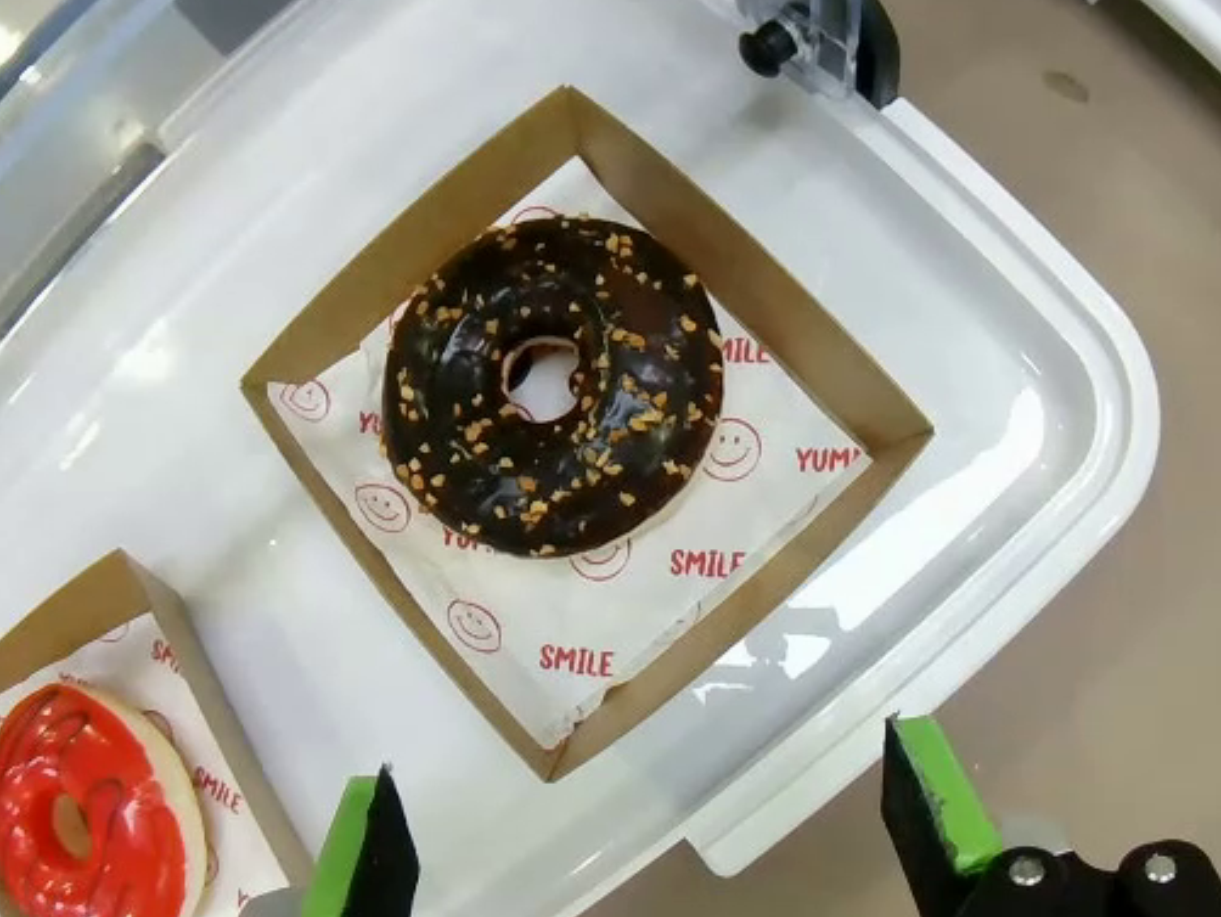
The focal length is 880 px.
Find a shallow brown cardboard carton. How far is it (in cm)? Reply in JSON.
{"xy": [567, 125], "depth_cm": 24.4}
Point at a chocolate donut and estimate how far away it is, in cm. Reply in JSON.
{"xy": [560, 485], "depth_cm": 21.2}
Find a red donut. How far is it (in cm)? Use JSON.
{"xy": [122, 891], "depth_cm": 22.5}
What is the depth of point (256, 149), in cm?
28.5
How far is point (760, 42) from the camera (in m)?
0.213
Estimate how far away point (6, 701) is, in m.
0.260
